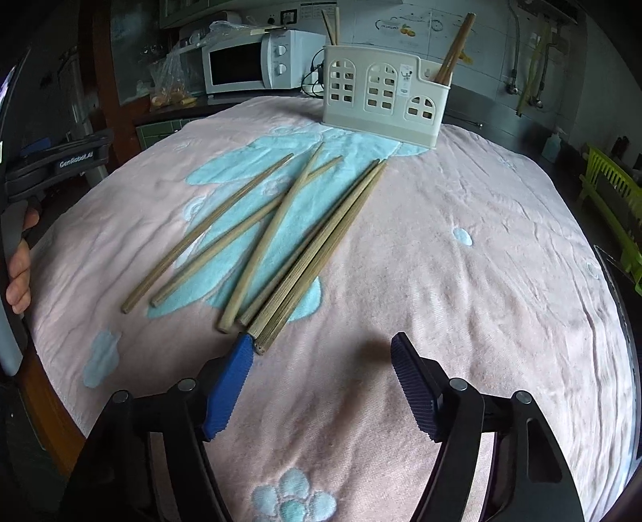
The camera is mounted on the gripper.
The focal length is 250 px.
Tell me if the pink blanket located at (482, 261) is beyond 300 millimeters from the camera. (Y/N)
N
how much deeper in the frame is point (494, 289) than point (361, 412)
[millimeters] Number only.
46
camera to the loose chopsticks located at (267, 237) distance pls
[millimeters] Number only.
165
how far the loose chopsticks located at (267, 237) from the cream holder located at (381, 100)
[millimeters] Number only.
288
